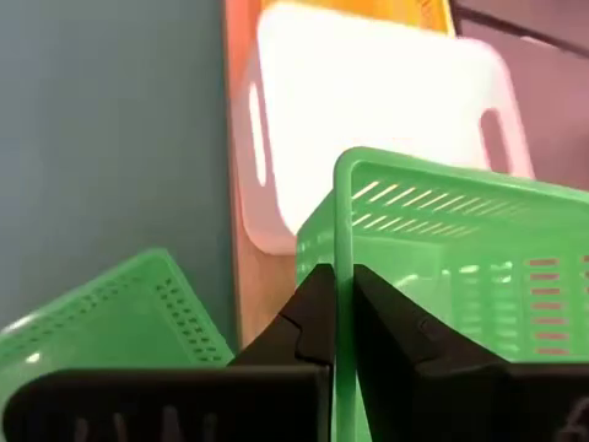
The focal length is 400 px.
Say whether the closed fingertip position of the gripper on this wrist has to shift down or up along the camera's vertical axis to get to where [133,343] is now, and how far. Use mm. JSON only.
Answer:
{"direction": "down", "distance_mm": 61}

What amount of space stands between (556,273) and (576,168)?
199.8 centimetres

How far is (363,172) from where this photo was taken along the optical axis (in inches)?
4.58

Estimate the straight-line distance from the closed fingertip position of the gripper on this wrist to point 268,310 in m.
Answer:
0.17

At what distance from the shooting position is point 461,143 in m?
0.28

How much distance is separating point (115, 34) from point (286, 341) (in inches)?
12.66

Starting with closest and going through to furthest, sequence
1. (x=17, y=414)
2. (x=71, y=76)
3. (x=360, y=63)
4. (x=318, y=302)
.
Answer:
(x=17, y=414) → (x=318, y=302) → (x=360, y=63) → (x=71, y=76)

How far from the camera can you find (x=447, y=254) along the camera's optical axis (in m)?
0.19

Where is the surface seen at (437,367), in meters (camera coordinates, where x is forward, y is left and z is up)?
(0.057, -0.021, -0.021)

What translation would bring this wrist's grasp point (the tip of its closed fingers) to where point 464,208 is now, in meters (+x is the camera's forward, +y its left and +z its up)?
(0.038, -0.048, 0.023)

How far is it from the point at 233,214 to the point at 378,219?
16.0 cm

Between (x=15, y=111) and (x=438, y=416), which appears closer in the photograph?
(x=438, y=416)

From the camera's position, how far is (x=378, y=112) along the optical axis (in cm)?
25.0

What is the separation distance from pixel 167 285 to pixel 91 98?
148 mm

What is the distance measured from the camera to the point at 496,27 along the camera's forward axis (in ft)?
5.75

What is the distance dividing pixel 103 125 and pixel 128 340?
15.1 centimetres

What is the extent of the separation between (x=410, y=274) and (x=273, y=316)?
4.68 inches

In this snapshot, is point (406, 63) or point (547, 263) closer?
point (547, 263)

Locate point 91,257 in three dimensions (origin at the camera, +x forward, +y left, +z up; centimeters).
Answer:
(26.8, 13.3, -2.4)

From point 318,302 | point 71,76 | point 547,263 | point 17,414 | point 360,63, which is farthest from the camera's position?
point 71,76

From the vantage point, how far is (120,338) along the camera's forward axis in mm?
262

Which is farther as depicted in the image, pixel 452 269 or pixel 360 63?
pixel 360 63

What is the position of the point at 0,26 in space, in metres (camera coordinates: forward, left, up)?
(0.279, 0.199, 0.132)

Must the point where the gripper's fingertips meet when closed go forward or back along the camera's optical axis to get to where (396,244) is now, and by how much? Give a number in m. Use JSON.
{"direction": "forward", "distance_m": 0.073}

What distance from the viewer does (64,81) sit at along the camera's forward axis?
28.7cm

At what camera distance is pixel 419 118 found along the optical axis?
0.27 m

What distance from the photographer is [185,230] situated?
296 millimetres
